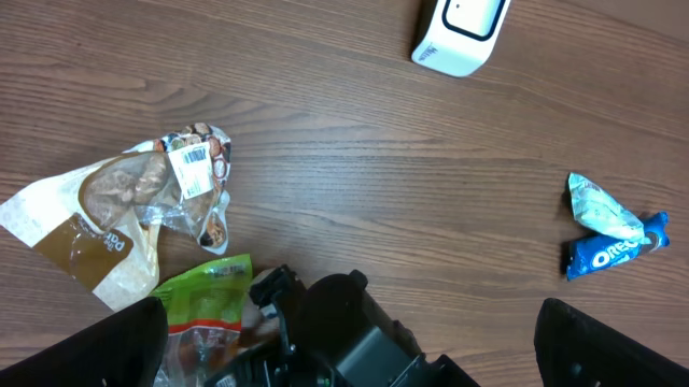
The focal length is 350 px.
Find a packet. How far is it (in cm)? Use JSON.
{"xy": [87, 215], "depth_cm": 32.8}
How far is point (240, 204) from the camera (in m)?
0.41
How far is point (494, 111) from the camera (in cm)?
50.6
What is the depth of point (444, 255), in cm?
47.9
